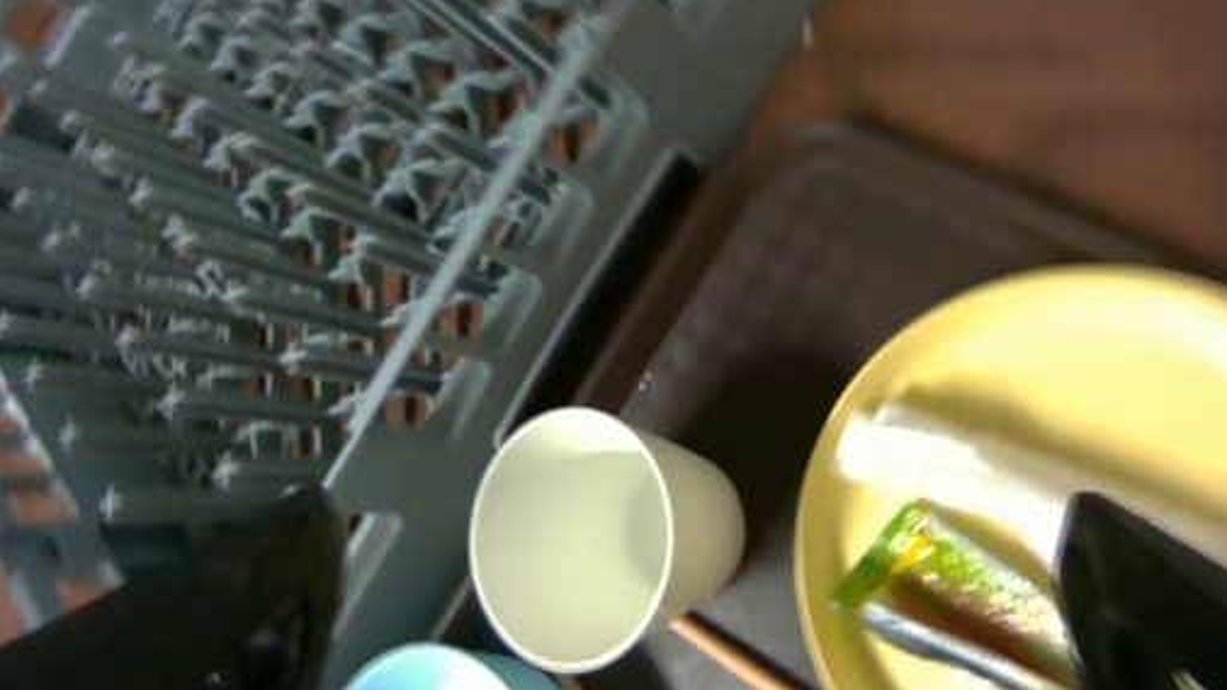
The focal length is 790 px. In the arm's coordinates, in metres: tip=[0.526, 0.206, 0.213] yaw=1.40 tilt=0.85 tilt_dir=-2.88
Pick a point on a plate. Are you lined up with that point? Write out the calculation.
Plate: pixel (1126, 363)
Where the gripper would land if it went straight down: (944, 543)
Gap right in the picture ~ 0.064 m
Gap up in the picture ~ 0.058 m
Picture right, in the arm's axes = (cos(yaw), sin(yaw)) = (cos(1.40), sin(1.40)) = (0.170, 0.985)
Picture up, in the arm's axes = (-sin(yaw), cos(yaw)) = (-0.985, 0.170)
Move = gap right * picture right + gap up * picture up = 0.064 * (0.170, 0.985) + 0.058 * (-0.985, 0.170) = (-0.046, 0.073) m
Goal = tip + move = (0.526, 0.206) + (-0.046, 0.073) = (0.480, 0.279) m
Distance to move = sqrt((-0.046)**2 + 0.073**2) = 0.086 m
Lined up (within 0.02 m)? 0.086 >= 0.02, so no
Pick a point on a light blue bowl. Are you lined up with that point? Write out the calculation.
Light blue bowl: pixel (423, 676)
Where the gripper would land if it went straight down: (944, 543)
Gap right in the picture ~ -0.206 m
Gap up in the picture ~ -0.053 m
Picture right, in the arm's axes = (cos(yaw), sin(yaw)) = (cos(1.40), sin(1.40)) = (0.170, 0.985)
Picture up, in the arm's axes = (-sin(yaw), cos(yaw)) = (-0.985, 0.170)
Move = gap right * picture right + gap up * picture up = -0.206 * (0.170, 0.985) + (-0.053) * (-0.985, 0.170) = (0.017, -0.212) m
Goal = tip + move = (0.526, 0.206) + (0.017, -0.212) = (0.543, -0.006) m
Distance to move = sqrt(0.017**2 + (-0.212)**2) = 0.213 m
Lined up (within 0.02 m)? 0.213 >= 0.02, so no
